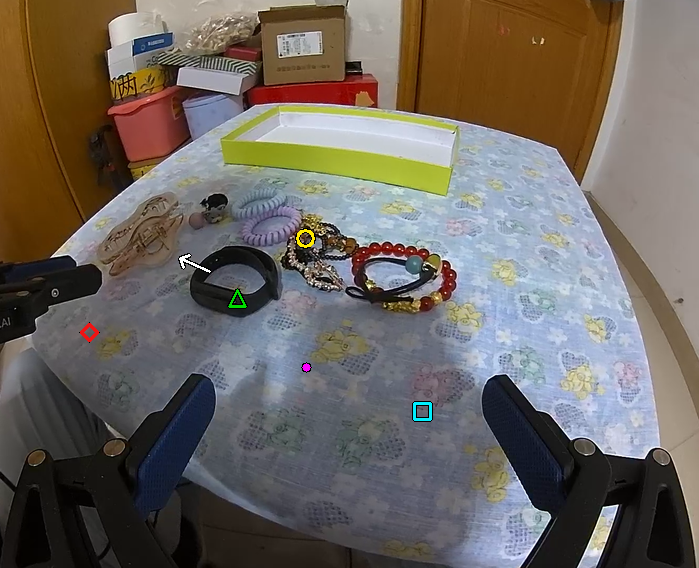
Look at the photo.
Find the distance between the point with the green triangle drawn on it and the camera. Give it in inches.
7.6
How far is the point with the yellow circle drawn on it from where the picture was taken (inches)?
9.6
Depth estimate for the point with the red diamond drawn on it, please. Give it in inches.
7.4
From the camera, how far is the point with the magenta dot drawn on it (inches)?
7.1
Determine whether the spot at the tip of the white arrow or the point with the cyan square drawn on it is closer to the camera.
point with the cyan square drawn on it
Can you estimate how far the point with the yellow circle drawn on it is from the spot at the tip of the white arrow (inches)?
4.3
